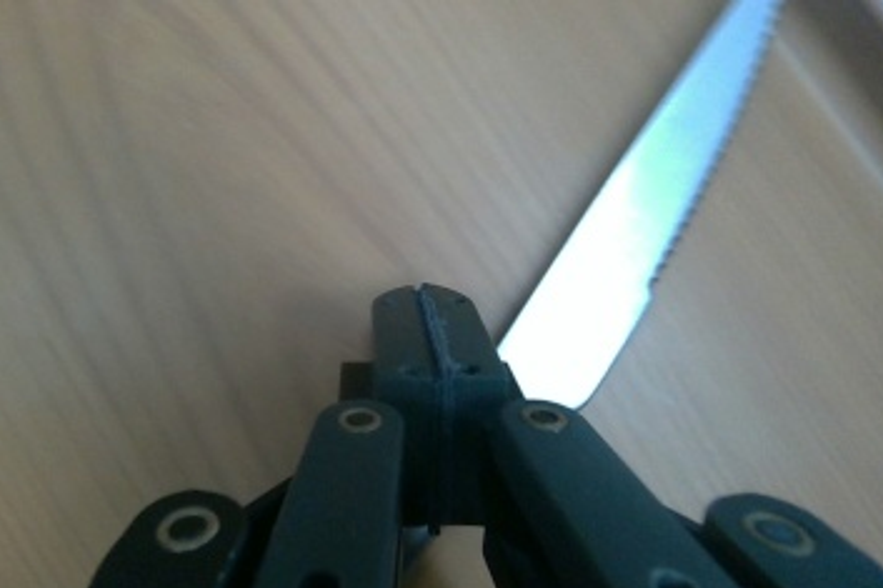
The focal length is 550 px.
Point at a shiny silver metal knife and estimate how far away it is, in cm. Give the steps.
Pixel: (576, 321)
Opposite edges: (613, 173), (685, 220)
Size in the image = sqrt((685 - 613)**2 + (220 - 173)**2) = 86 px
Actual size ~ 1.7 cm
Distance from the camera = focal length * actual size / size in the image = 550 * 1.7 / 86 = 10.9 cm
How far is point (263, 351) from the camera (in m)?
0.115
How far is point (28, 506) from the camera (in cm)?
11.7
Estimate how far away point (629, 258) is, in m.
0.110
